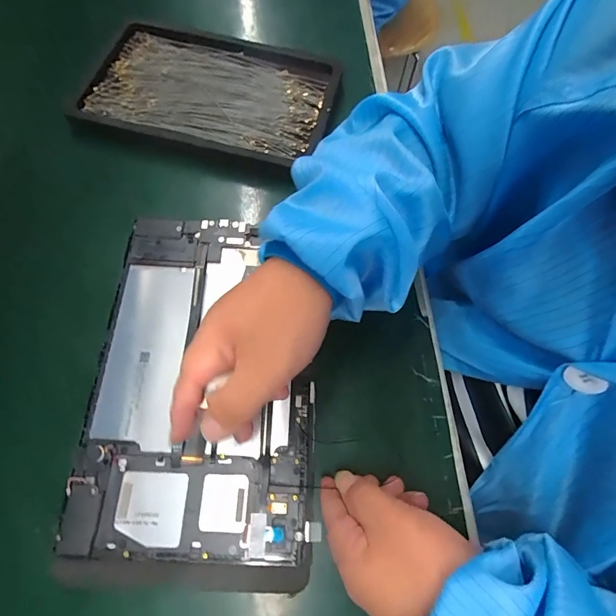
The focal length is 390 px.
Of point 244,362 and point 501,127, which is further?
point 501,127

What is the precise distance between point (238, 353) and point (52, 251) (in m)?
0.357

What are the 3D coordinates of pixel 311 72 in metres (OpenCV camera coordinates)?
(0.004, -0.251, 0.412)

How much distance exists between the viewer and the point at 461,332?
0.302 m

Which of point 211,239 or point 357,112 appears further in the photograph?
point 211,239

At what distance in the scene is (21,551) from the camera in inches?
9.99

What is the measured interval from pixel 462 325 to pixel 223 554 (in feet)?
0.752

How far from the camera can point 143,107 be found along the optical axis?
1.248ft

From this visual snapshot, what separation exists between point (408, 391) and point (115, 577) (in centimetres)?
22.8

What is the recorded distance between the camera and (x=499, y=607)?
0.160 metres

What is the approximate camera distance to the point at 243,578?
232mm

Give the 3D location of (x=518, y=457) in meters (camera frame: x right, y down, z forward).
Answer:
(0.141, 0.101, 0.260)

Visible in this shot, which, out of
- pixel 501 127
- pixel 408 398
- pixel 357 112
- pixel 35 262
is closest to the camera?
pixel 501 127

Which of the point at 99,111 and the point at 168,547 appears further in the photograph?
the point at 99,111

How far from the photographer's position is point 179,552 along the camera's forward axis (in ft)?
0.766

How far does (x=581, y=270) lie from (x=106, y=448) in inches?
11.96

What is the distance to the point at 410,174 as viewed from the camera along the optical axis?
22.7cm

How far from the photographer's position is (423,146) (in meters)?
0.244

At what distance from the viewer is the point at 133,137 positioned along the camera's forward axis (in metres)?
0.368

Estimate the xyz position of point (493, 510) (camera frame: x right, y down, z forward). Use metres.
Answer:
(0.140, 0.154, 0.293)

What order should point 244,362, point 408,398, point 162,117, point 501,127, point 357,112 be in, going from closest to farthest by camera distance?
point 244,362, point 501,127, point 357,112, point 408,398, point 162,117

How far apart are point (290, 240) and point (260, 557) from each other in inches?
7.49

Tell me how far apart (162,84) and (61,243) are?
20.8cm
